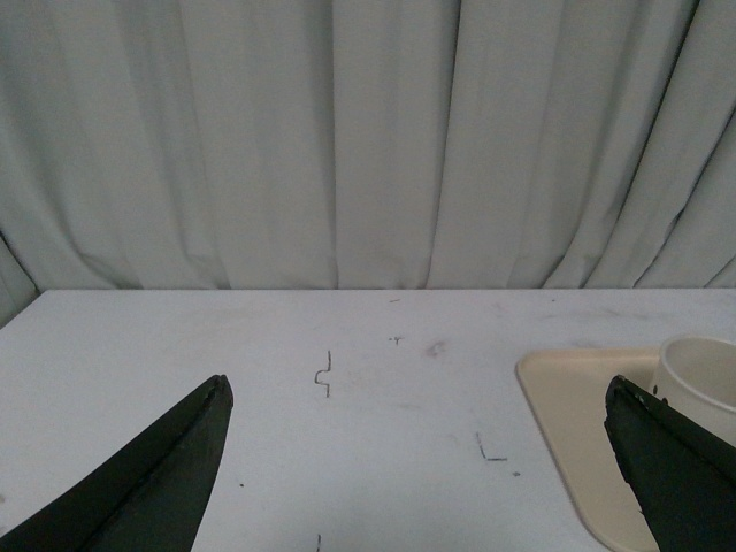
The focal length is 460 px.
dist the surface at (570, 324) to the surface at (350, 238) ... 11.3 inches
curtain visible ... Yes
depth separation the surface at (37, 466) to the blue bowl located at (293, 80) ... Not in the image
